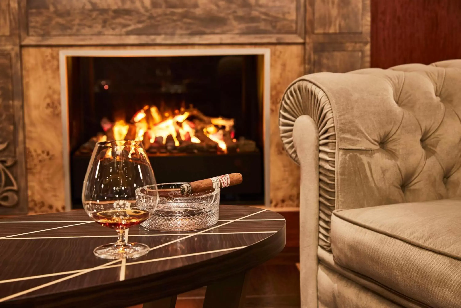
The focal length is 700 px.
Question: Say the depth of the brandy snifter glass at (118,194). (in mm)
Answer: 928

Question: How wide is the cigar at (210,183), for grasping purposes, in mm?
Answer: 16

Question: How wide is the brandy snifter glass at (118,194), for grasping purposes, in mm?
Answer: 100

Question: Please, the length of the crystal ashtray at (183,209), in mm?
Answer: 117

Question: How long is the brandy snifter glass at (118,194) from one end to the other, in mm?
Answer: 156

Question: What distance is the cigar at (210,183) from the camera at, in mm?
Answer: 1065

